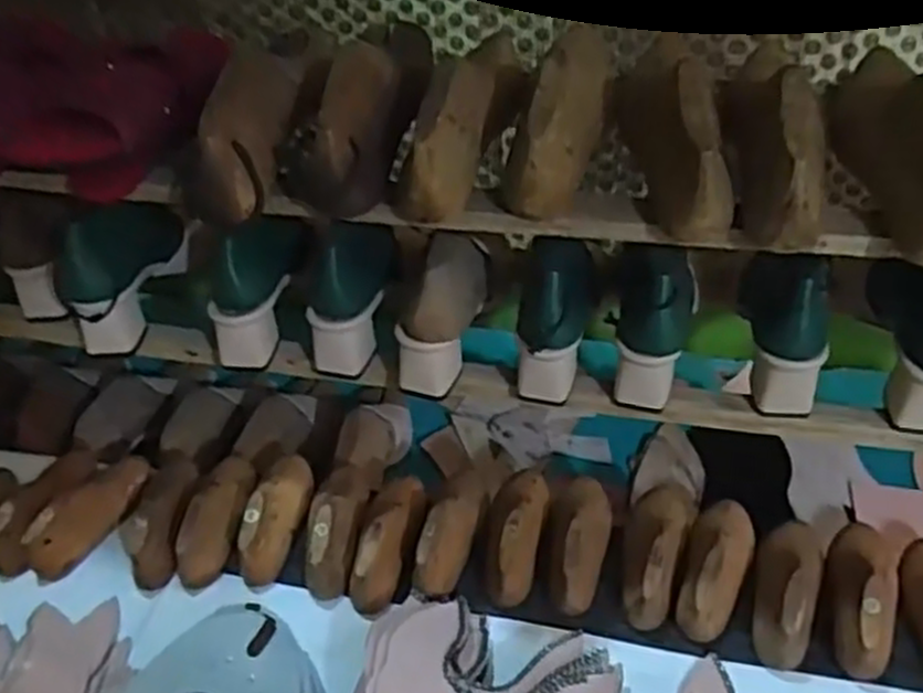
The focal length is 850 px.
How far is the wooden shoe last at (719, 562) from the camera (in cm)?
71.1
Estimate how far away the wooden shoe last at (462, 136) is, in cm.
65.7
